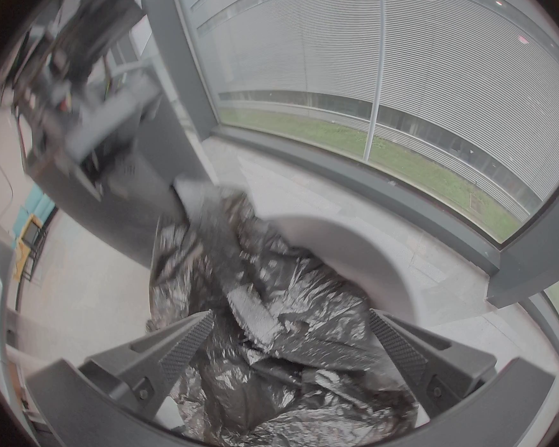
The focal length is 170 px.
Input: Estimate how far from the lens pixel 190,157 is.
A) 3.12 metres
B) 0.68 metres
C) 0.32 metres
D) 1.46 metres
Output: C
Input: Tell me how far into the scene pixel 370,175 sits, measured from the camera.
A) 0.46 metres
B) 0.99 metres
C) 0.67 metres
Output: A
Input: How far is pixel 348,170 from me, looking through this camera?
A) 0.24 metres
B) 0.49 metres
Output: B
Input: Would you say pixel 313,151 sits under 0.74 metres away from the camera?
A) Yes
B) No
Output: A
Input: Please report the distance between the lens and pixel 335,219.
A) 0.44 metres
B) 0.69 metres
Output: A
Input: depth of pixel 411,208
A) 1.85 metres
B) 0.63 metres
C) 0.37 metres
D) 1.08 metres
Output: C
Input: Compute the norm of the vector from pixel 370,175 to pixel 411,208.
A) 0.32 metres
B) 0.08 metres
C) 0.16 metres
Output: C
